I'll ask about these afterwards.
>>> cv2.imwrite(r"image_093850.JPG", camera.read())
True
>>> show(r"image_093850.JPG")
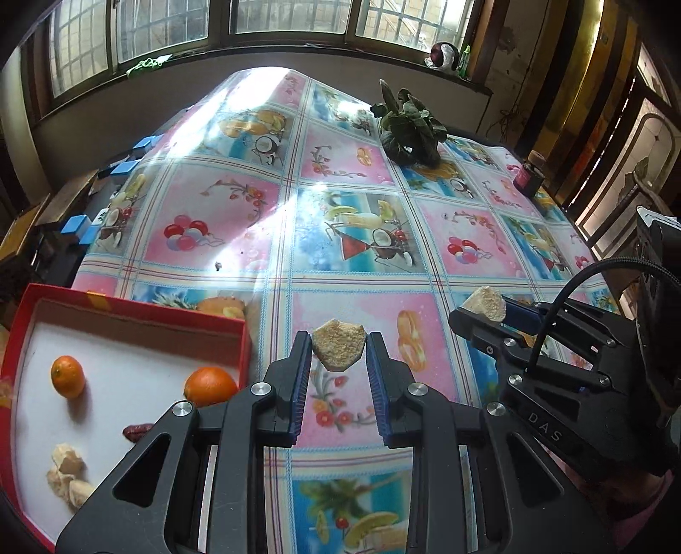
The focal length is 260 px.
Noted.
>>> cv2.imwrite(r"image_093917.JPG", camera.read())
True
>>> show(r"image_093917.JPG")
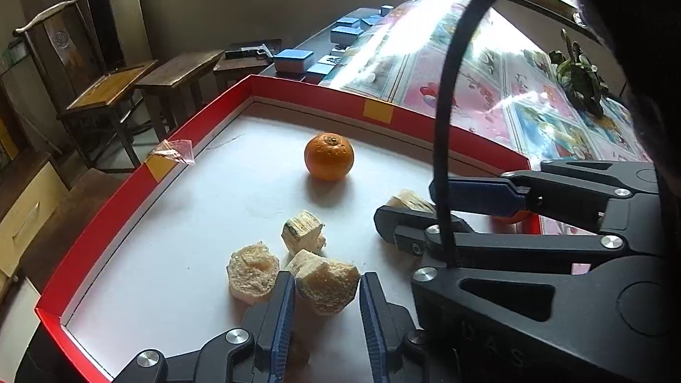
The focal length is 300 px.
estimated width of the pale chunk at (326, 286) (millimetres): 26
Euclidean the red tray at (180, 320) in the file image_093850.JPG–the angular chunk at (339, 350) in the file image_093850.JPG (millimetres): 124
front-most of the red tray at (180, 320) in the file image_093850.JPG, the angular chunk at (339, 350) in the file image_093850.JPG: angular chunk
